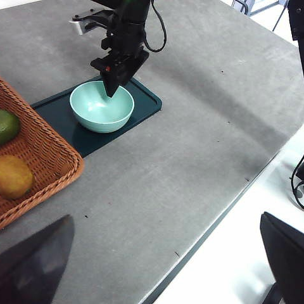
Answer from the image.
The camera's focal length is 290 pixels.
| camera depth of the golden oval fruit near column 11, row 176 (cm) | 42.8 |
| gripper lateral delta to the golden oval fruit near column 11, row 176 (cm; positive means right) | -23.3 |
